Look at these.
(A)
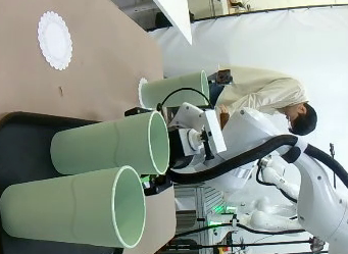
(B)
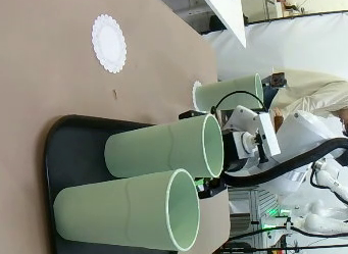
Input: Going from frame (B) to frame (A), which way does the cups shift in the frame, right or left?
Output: left
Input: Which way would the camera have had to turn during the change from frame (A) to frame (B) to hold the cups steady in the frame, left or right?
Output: right
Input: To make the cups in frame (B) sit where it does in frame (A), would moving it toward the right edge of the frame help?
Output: no
